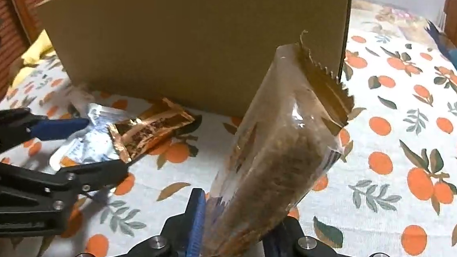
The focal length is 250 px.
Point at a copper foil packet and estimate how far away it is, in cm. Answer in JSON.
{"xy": [137, 135], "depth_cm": 17.7}
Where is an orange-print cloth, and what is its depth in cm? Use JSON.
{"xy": [415, 190], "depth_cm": 13.3}
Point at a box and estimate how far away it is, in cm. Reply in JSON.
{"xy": [188, 24], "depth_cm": 14.5}
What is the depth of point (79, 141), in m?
0.182
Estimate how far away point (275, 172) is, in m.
0.063
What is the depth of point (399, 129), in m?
0.171
